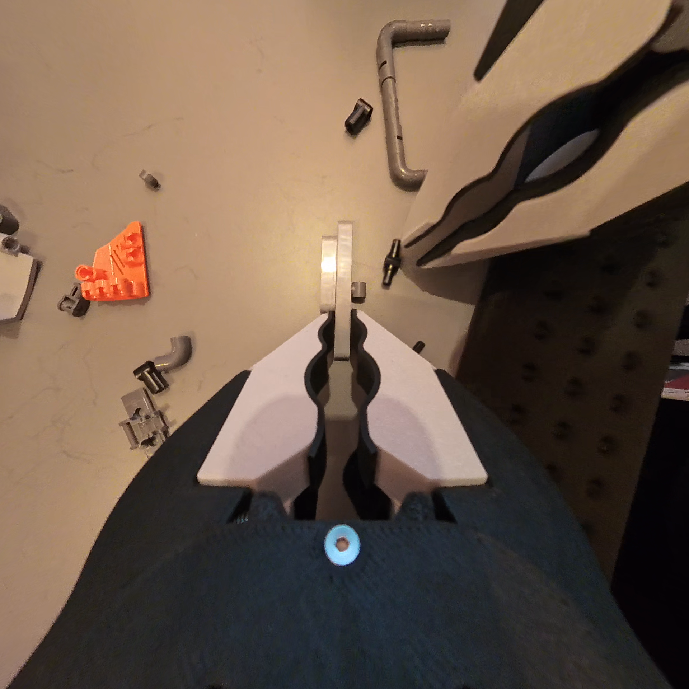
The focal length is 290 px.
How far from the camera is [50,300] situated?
0.15m

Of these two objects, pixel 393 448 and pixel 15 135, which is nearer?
pixel 393 448

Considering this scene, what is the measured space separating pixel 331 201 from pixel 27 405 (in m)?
0.19

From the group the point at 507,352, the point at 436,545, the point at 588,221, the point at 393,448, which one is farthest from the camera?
the point at 507,352

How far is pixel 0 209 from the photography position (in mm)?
140

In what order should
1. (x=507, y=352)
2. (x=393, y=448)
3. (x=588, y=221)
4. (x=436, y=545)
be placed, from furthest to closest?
(x=507, y=352) → (x=588, y=221) → (x=393, y=448) → (x=436, y=545)

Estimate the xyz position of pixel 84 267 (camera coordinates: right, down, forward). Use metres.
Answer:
(-0.123, -0.036, 0.137)

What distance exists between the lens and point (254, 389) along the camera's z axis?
0.09 m

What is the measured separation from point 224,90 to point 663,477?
32.1 centimetres

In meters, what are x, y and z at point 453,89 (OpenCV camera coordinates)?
(0.061, -0.142, 0.161)

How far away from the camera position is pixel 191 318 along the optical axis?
0.15 m

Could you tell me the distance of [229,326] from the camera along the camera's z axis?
0.15m

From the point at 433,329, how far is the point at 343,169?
100mm

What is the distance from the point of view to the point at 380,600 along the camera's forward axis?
43 millimetres

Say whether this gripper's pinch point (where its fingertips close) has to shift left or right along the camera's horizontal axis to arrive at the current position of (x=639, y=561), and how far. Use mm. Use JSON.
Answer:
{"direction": "right", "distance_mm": 165}

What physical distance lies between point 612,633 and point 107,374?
19.4cm

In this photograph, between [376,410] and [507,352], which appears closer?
[376,410]

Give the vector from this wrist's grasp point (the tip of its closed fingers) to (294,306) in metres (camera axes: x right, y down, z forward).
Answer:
(-0.027, -0.005, 0.003)

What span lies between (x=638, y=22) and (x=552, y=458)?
6.01 inches

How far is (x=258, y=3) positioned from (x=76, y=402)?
0.23 m

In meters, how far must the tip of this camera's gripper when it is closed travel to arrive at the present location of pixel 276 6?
0.17

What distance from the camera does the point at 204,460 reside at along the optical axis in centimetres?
6.7

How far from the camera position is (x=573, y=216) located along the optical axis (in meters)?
0.10

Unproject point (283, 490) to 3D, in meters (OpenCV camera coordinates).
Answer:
(-0.014, 0.034, 0.068)

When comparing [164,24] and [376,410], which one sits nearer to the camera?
[376,410]

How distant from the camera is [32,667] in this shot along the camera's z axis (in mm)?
40

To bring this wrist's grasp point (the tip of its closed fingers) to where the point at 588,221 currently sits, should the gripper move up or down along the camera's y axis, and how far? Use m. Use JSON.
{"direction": "up", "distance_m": 0.025}
